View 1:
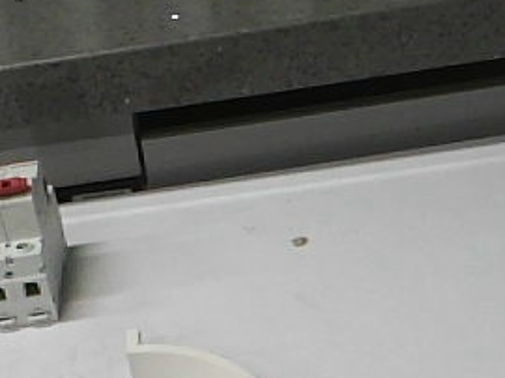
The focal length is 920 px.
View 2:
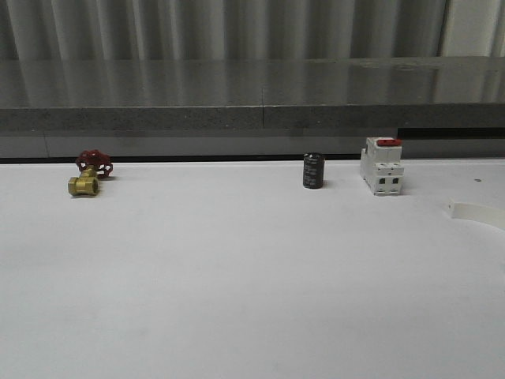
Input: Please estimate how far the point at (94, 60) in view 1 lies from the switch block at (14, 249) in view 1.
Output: Approx. 13.7 centimetres
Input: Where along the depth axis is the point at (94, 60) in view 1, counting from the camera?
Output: Approx. 52.8 centimetres
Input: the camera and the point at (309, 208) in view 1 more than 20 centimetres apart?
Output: Yes
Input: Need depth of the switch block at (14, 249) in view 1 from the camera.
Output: Approx. 44.2 centimetres
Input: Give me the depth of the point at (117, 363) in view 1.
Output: Approx. 42.3 centimetres
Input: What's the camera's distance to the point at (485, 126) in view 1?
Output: Approx. 59.3 centimetres
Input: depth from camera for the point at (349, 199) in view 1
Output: Approx. 54.0 centimetres
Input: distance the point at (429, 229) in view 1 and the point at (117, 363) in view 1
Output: Approx. 18.5 centimetres
